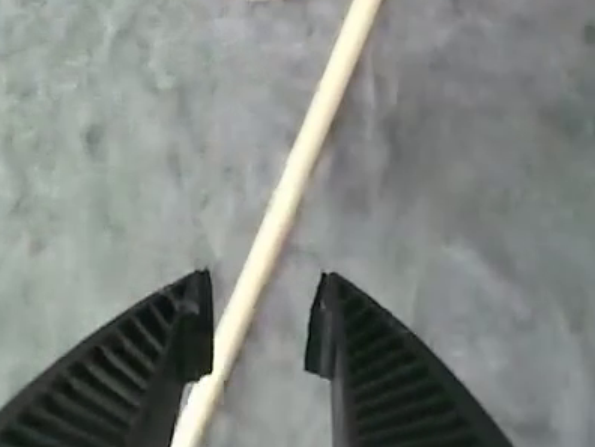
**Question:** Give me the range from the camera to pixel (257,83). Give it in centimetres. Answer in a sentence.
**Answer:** Relative to the camera, pixel (257,83) sits at a depth of 16.8 centimetres.

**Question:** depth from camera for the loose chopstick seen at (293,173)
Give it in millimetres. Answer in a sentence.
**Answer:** The z-distance from the camera to the loose chopstick seen at (293,173) is 164 millimetres.

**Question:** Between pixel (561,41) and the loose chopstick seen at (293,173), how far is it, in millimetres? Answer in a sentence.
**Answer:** The distance of the loose chopstick seen at (293,173) from pixel (561,41) is about 65 millimetres.

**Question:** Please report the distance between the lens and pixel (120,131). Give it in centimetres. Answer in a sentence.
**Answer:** In this image, the depth of pixel (120,131) is roughly 18.4 centimetres.

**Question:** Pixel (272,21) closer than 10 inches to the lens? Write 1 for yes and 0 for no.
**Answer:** 1

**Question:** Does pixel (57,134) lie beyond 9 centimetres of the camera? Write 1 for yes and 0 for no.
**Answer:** 1

